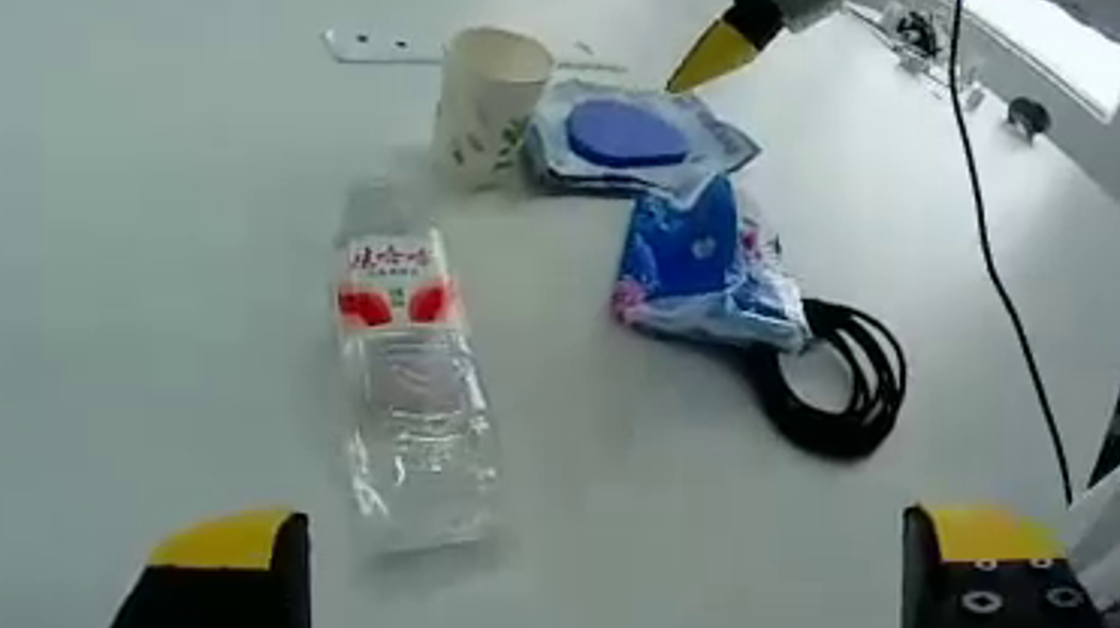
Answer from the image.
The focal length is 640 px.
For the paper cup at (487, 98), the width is 5.1 cm.
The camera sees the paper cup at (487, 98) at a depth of 34.3 cm.
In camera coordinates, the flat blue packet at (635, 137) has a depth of 48.7 cm.
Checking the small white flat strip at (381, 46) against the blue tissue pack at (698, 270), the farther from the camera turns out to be the small white flat strip.
